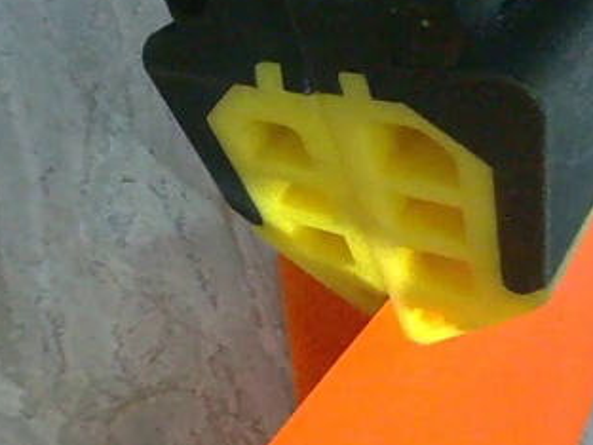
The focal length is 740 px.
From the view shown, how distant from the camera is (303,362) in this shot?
166mm

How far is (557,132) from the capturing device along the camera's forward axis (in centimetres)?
7.7

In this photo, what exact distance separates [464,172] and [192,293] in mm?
88

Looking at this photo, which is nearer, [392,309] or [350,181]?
[350,181]

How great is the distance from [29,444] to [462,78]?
97mm

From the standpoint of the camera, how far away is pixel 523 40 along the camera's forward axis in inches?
2.97

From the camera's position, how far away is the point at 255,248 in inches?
6.85

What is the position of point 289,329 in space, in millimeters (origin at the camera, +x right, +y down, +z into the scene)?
(-2, 25, 169)

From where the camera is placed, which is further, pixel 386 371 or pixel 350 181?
pixel 386 371

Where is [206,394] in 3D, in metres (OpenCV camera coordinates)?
(-0.019, 0.035, 0.150)

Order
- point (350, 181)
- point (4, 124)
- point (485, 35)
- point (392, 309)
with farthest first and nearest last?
point (4, 124), point (392, 309), point (350, 181), point (485, 35)

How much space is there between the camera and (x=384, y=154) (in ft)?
0.289

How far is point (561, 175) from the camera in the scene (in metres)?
0.084

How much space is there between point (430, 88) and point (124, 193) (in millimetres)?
99

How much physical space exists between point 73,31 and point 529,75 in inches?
4.98

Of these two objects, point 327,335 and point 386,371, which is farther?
point 327,335

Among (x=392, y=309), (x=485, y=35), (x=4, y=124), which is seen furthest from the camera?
(x=4, y=124)

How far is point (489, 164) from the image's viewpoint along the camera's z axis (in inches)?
3.16

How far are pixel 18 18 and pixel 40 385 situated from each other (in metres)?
0.083

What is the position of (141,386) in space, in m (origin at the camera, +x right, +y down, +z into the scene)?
(-0.030, 0.032, 0.142)

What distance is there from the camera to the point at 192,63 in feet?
0.301

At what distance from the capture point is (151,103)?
0.174 meters

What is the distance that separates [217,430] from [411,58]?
98 mm
